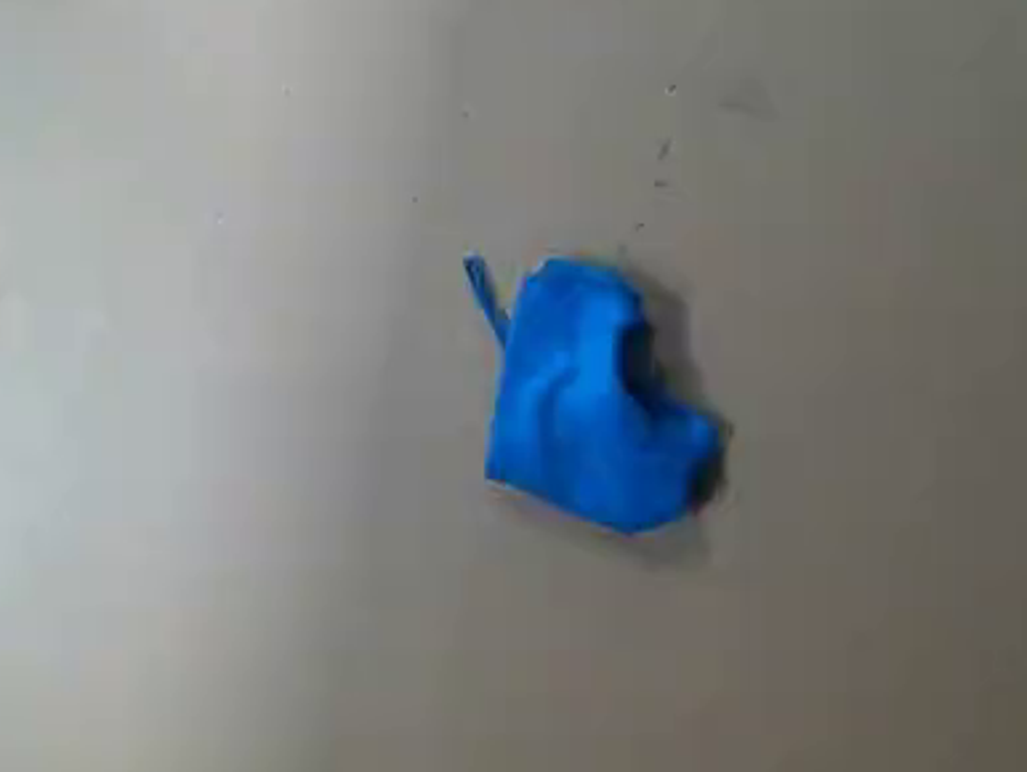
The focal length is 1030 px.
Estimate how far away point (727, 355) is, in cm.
61.5
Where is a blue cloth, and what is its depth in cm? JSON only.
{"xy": [591, 437], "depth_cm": 57.9}
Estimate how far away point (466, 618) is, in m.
0.631
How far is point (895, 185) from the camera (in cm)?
60.5
